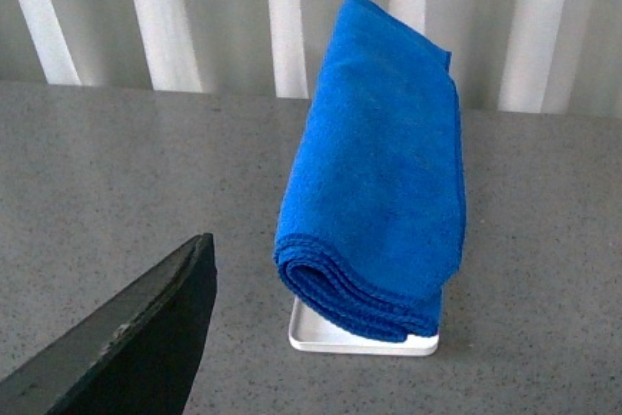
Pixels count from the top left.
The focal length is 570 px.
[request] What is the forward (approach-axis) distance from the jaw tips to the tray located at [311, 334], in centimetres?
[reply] 20.5 centimetres
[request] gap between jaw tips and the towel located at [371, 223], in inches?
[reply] 8.6 inches
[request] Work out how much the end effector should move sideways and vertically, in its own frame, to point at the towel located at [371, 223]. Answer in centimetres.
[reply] 2.0 centimetres to the left and 13.0 centimetres down
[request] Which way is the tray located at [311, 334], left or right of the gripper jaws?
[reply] Left
